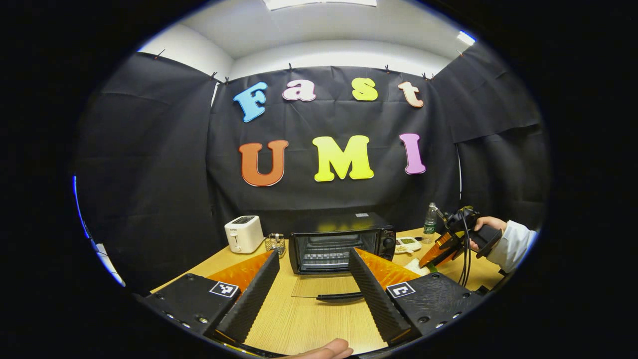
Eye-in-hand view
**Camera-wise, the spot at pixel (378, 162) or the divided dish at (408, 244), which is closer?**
divided dish at (408, 244)

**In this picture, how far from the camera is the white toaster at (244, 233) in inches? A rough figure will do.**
23

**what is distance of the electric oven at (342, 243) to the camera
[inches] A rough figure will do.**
25

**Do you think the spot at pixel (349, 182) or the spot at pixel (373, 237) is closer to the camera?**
spot at pixel (373, 237)

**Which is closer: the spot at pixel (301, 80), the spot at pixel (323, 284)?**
spot at pixel (323, 284)

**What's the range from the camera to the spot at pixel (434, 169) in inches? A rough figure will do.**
33

